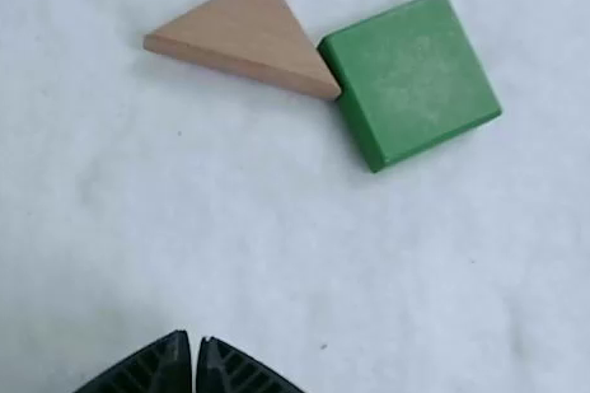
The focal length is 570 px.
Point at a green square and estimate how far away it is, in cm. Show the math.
Pixel: (404, 65)
Endpoints: (341, 108), (472, 48)
Span in the image = √((472 − 341)² + (108 − 48)²) = 144 px
Real span ≈ 3.6 cm
Depth = focal length × real span ÷ span in the image = 570 × 3.6 ÷ 144 = 14.2 cm
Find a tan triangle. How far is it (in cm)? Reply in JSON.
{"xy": [244, 33], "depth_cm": 13.5}
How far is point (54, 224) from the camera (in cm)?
13.3
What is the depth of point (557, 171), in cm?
15.2
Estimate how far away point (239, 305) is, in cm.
13.8
